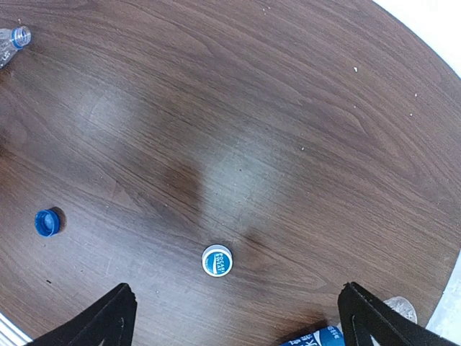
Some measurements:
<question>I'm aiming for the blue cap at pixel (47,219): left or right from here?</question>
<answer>Left.</answer>
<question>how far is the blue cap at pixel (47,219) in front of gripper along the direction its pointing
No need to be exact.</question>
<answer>116mm.</answer>
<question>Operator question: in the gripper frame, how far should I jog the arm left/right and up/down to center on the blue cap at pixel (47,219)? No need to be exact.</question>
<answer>216mm left, 51mm down.</answer>
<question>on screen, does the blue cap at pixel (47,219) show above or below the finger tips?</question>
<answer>Above.</answer>
